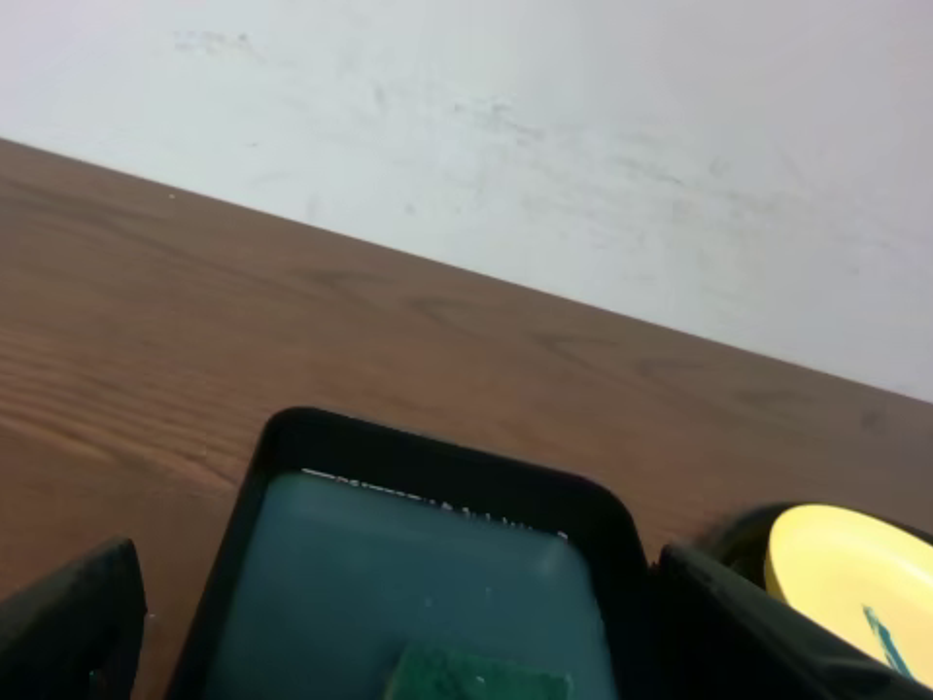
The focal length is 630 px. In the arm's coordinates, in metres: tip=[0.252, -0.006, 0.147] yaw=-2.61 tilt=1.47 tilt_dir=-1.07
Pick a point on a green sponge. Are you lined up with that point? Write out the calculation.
Green sponge: pixel (438, 673)
Going straight down, the gripper lands: below the picture
Gap right in the picture ~ 0.055 m
Gap up in the picture ~ 0.065 m
Picture right, in the arm's axes = (cos(yaw), sin(yaw)) = (cos(-2.61), sin(-2.61)) = (-0.862, -0.507)
Picture up, in the arm's axes = (-sin(yaw), cos(yaw)) = (0.507, -0.862)
Move = gap right * picture right + gap up * picture up = 0.055 * (-0.862, -0.507) + 0.065 * (0.507, -0.862) = (-0.014, -0.084) m
Goal = tip + move = (0.252, -0.006) + (-0.014, -0.084) = (0.238, -0.090) m
Distance to move = sqrt((-0.014)**2 + (-0.084)**2) = 0.085 m
Lined up (within 0.02 m)? 0.085 >= 0.02, so no
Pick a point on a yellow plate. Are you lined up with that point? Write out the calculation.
Yellow plate: pixel (883, 590)
Going straight down, the gripper lands: below the picture
Gap right in the picture ~ 0.347 m
Gap up in the picture ~ 0.175 m
Picture right, in the arm's axes = (cos(yaw), sin(yaw)) = (cos(-2.61), sin(-2.61)) = (-0.862, -0.507)
Picture up, in the arm's axes = (-sin(yaw), cos(yaw)) = (0.507, -0.862)
Move = gap right * picture right + gap up * picture up = 0.347 * (-0.862, -0.507) + 0.175 * (0.507, -0.862) = (-0.210, -0.327) m
Goal = tip + move = (0.252, -0.006) + (-0.210, -0.327) = (0.042, -0.333) m
Distance to move = sqrt((-0.210)**2 + (-0.327)**2) = 0.389 m
Lined up (within 0.02 m)? 0.389 >= 0.02, so no
